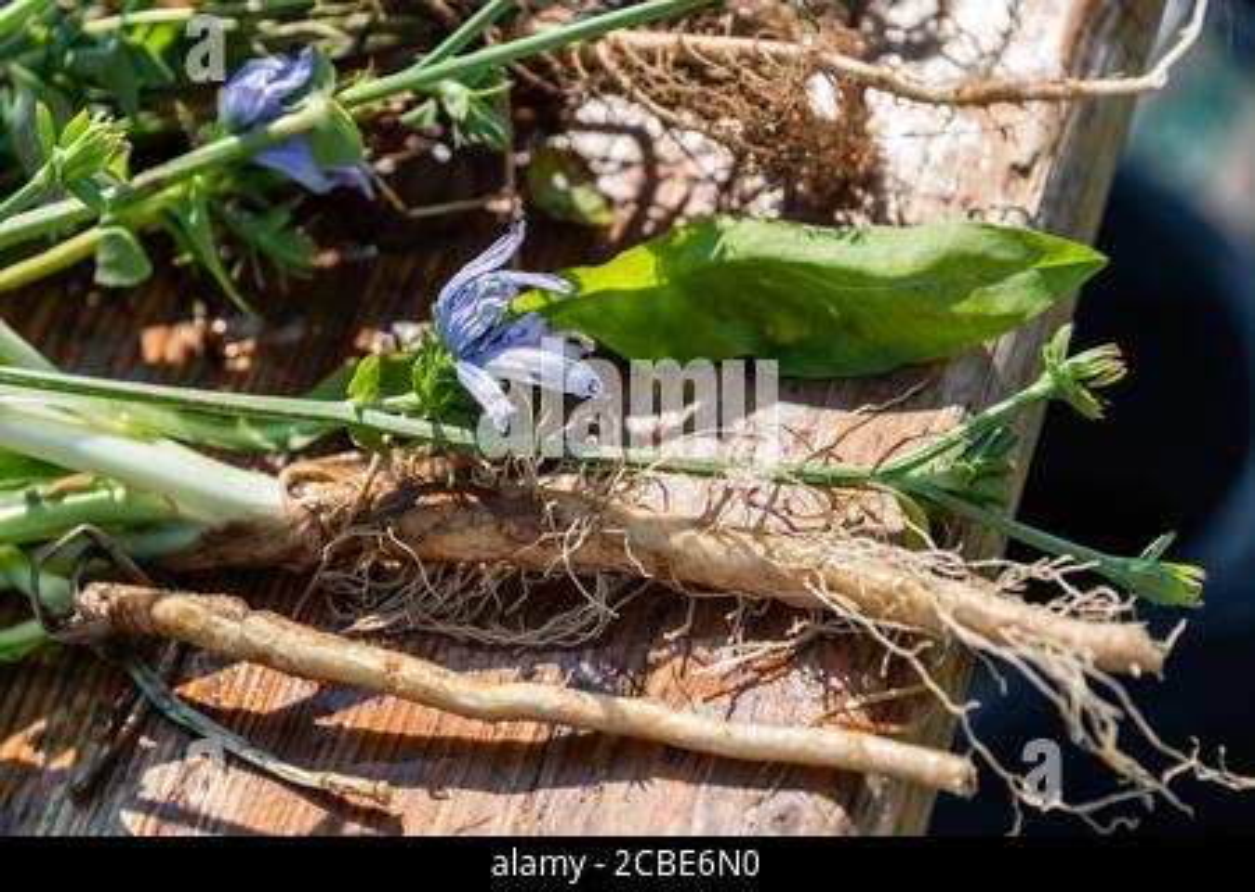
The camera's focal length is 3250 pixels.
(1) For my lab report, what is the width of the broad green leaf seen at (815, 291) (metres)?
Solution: My estimate is 0.029 metres.
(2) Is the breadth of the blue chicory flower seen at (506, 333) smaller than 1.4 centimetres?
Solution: no
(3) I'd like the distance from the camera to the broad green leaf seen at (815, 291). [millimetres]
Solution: 656 millimetres or so.
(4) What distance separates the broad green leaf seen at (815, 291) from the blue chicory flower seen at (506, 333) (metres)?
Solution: Straight line: 0.068 metres.
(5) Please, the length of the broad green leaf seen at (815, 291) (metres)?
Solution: Looks like 0.119 metres.
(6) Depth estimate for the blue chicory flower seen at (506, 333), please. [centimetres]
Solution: The depth is 62.8 centimetres.
